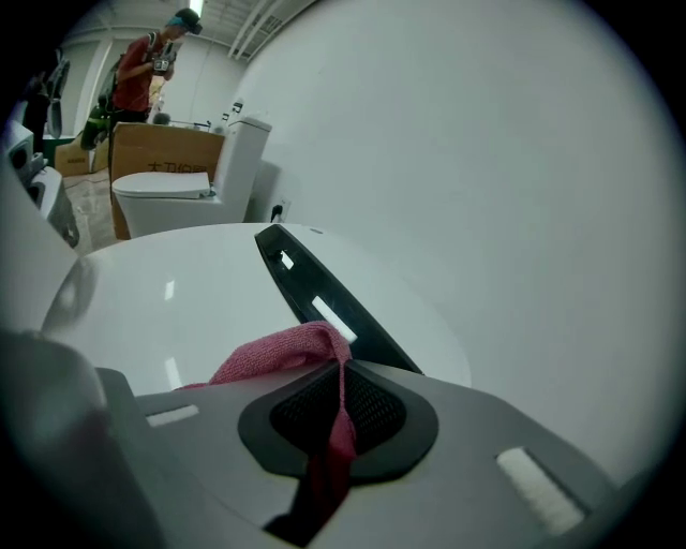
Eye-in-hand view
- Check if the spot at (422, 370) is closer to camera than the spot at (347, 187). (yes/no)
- yes
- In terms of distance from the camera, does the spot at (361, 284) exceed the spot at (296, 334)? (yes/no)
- yes
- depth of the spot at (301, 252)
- about 189 millimeters
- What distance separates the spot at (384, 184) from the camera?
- about 339 millimeters
